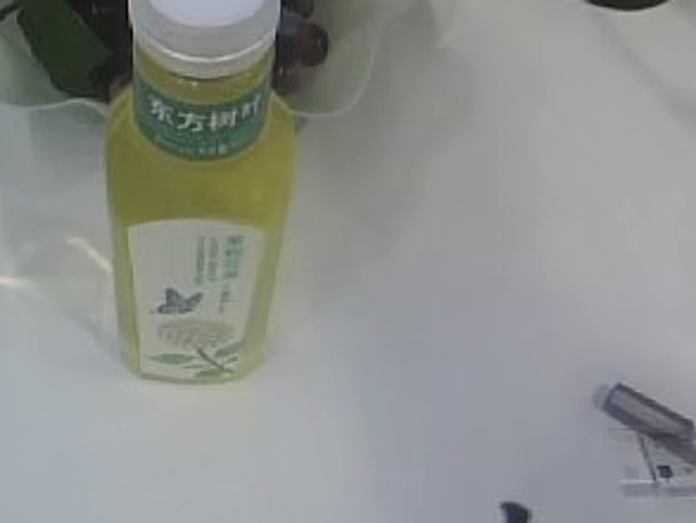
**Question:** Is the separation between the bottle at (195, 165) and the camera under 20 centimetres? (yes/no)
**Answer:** no

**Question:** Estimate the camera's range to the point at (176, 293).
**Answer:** 39.7 centimetres

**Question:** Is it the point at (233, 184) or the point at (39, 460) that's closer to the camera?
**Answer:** the point at (233, 184)

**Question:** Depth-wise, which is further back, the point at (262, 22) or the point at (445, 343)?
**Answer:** the point at (445, 343)

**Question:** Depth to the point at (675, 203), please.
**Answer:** 54.9 centimetres

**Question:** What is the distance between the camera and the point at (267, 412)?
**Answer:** 46.8 centimetres

